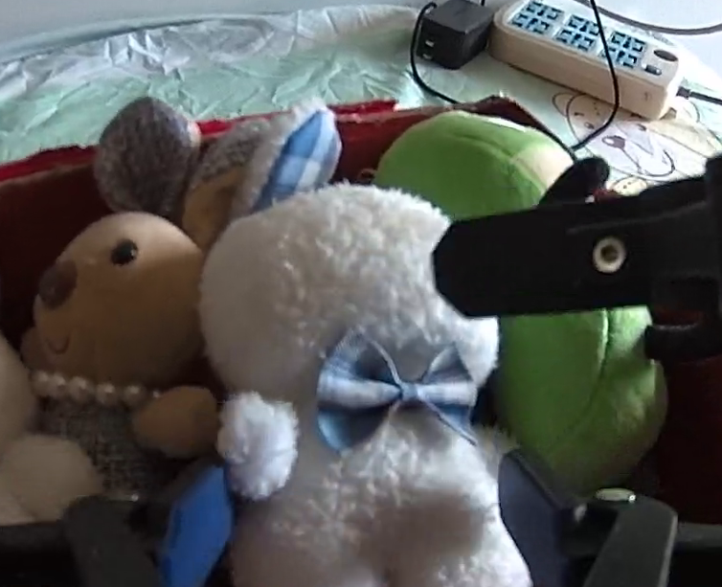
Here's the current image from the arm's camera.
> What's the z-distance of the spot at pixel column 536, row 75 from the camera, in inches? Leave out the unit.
22.4
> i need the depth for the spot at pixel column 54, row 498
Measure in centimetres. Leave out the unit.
15.6
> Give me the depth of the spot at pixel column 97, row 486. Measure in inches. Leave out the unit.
6.5
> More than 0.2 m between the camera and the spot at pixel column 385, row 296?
No
